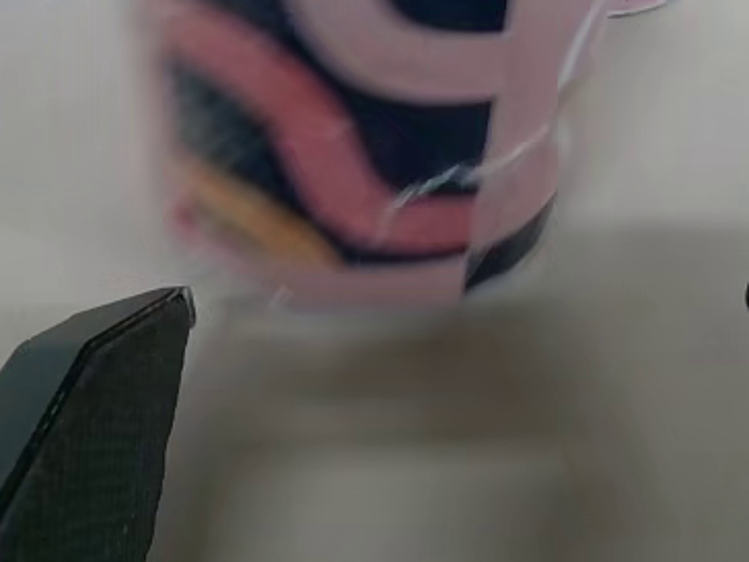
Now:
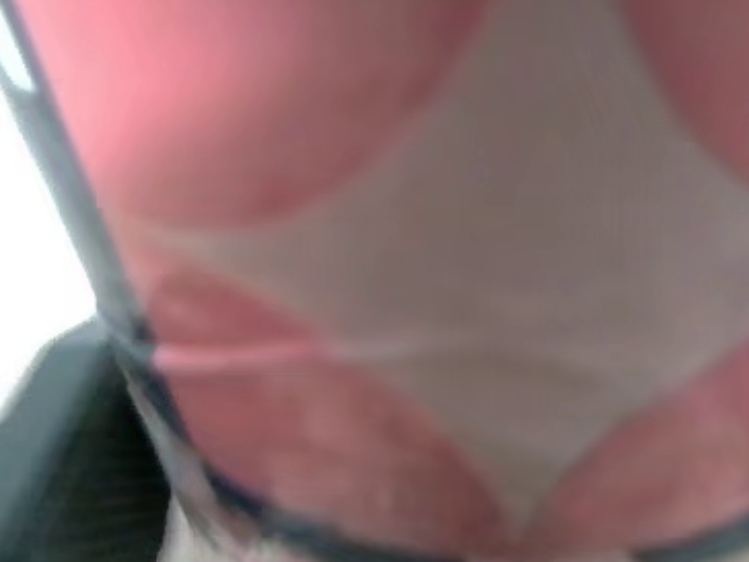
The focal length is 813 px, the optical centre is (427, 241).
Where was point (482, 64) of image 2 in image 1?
out of view
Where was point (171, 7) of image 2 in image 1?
out of view
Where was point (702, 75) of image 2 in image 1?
out of view
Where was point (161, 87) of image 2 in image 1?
out of view
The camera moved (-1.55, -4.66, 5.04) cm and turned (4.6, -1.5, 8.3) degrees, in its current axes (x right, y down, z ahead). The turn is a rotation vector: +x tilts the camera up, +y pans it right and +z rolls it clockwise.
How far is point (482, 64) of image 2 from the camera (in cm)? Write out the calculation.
Same point in image 1: out of view, so can't triangulate
Depth ≈ 4.5 cm
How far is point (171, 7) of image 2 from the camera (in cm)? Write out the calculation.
Same point in image 1: out of view, so can't triangulate
Depth ≈ 4.5 cm
